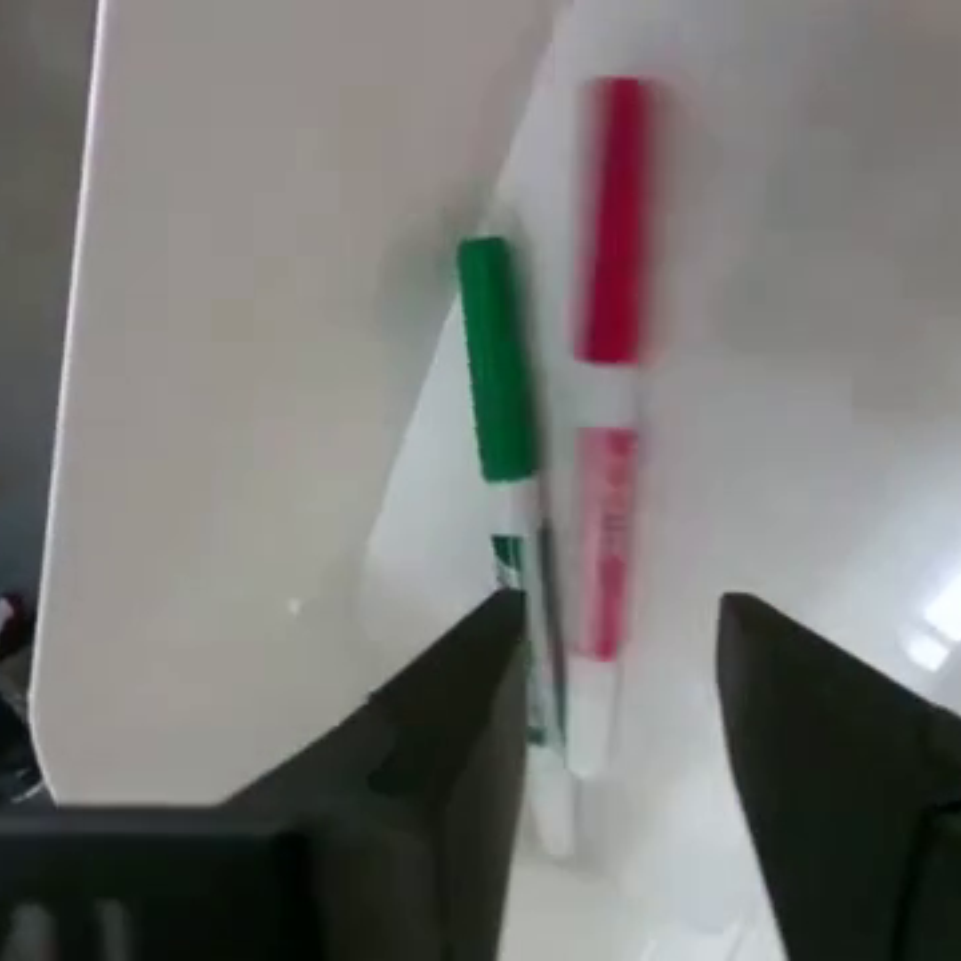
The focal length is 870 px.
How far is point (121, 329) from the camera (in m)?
0.12
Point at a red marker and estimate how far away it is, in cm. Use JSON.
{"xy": [609, 343], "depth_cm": 16.2}
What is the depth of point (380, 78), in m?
0.13
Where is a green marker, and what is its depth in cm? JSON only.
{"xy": [503, 396], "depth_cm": 17.0}
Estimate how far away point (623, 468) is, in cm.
17.0
